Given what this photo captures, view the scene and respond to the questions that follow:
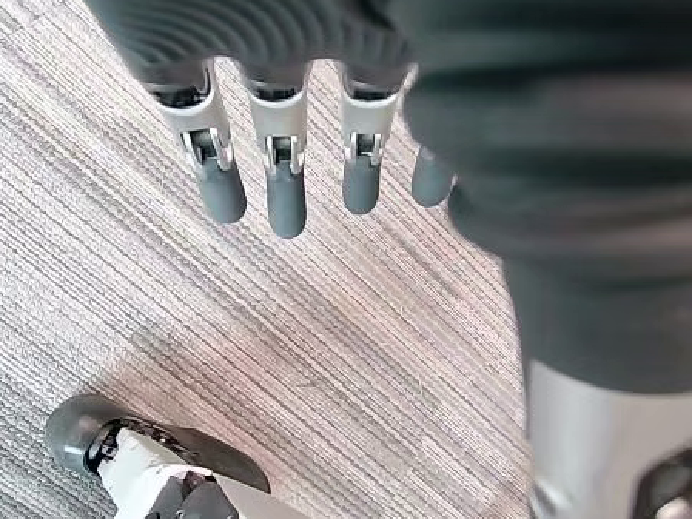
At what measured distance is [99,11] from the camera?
0.236 ft

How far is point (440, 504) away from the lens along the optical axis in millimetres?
482

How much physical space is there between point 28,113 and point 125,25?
1.451ft

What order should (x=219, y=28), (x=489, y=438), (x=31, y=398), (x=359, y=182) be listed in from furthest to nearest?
(x=489, y=438), (x=31, y=398), (x=359, y=182), (x=219, y=28)

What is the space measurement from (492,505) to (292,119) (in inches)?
20.71

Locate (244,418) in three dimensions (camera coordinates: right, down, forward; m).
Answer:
(-0.096, 0.150, 0.422)

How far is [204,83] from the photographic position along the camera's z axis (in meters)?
0.10

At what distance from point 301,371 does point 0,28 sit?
0.43 meters

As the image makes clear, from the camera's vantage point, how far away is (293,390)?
0.45m

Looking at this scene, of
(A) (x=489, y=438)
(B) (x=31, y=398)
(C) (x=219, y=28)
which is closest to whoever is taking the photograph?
(C) (x=219, y=28)

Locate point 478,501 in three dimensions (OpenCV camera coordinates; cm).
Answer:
(14.6, 26.7, 50.2)

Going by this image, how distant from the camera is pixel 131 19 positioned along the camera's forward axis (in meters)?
0.07

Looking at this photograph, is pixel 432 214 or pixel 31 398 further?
pixel 432 214

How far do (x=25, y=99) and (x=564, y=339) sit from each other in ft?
1.67

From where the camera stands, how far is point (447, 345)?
20.86 inches

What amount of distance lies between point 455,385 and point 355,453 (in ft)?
0.47

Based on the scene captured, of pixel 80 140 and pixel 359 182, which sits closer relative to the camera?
pixel 359 182

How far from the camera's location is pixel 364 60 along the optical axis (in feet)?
0.26

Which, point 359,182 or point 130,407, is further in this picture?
point 130,407

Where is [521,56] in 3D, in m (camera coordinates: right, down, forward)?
(0.018, -0.020, 0.050)

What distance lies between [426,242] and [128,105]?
347 millimetres

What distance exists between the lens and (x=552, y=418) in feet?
0.22

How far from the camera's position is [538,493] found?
7.3cm
